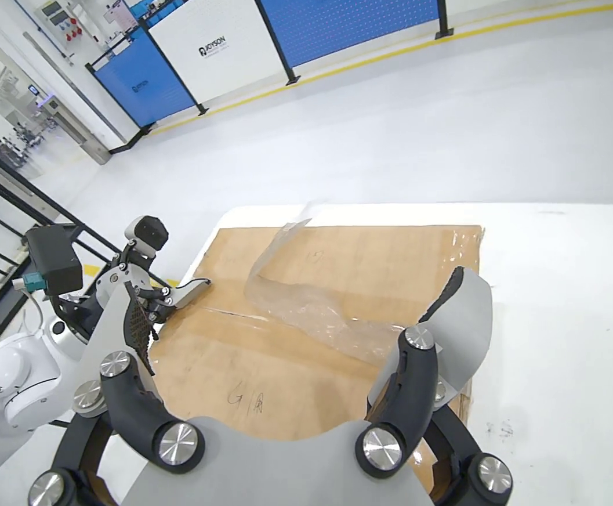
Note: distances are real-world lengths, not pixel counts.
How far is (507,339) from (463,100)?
175.1 cm

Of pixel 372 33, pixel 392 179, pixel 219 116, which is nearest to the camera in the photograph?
pixel 392 179

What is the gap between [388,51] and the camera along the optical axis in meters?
2.392

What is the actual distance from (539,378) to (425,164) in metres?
1.350

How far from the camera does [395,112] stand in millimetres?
1831

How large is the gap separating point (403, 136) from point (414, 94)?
1.413 feet

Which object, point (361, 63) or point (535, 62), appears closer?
point (535, 62)

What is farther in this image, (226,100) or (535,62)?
(226,100)

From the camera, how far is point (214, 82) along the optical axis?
3.186 m

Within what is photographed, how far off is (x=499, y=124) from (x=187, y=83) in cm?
342.0

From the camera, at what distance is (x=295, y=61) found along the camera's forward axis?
8.891ft

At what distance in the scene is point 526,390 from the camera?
0.293 meters

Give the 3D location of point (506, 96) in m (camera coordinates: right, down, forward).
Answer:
(1.067, -0.842, 1.510)

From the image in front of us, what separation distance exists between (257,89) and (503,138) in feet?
8.968

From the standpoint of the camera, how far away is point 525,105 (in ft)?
4.661

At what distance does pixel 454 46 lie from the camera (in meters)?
1.989

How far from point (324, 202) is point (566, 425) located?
57.26 inches

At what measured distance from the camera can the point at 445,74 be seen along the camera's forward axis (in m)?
1.842

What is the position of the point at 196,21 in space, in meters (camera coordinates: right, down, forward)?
(-1.132, -2.334, 2.675)

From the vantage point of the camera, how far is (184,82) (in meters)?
3.297

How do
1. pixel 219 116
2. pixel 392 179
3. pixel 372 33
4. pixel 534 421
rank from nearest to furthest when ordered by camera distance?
pixel 534 421 → pixel 392 179 → pixel 372 33 → pixel 219 116

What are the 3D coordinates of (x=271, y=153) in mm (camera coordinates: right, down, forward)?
(-329, -774, 2201)

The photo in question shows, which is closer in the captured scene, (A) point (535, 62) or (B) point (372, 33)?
(A) point (535, 62)
